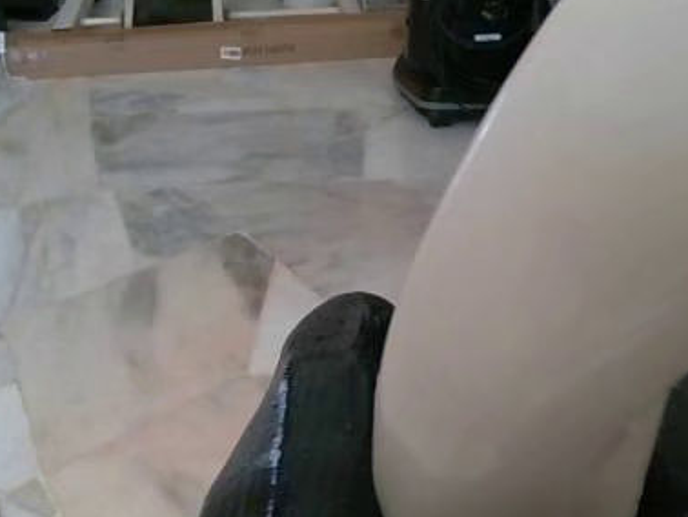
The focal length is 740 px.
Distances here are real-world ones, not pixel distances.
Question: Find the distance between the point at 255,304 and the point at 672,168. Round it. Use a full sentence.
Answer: As the crow flies, the point at 255,304 to the point at 672,168 is 110 centimeters.

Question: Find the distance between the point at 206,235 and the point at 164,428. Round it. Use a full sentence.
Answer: As the crow flies, the point at 206,235 to the point at 164,428 is 42 centimeters.

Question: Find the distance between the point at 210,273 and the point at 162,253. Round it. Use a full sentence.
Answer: As the crow flies, the point at 210,273 to the point at 162,253 is 10 centimeters.

